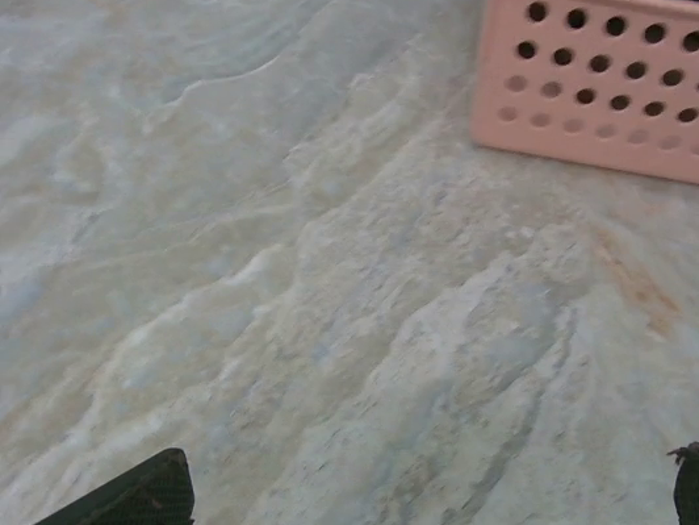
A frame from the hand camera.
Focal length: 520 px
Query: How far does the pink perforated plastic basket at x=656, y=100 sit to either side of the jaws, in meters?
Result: 0.094 meters right
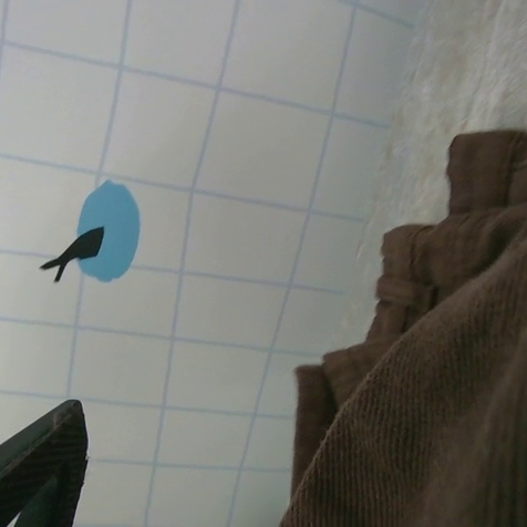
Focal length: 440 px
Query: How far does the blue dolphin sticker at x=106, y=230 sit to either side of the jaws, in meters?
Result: 0.115 meters left
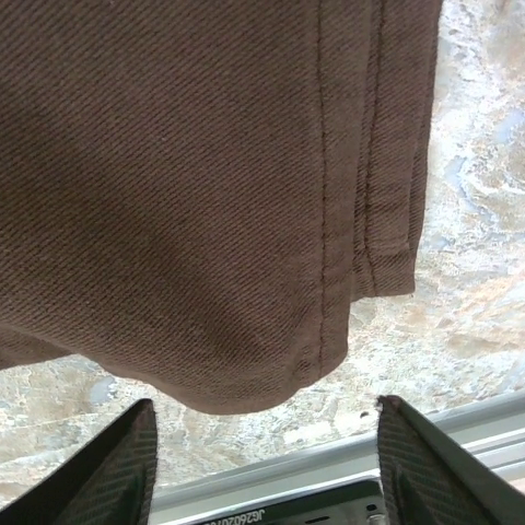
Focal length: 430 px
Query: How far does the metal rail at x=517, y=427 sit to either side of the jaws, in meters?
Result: 0.139 meters right
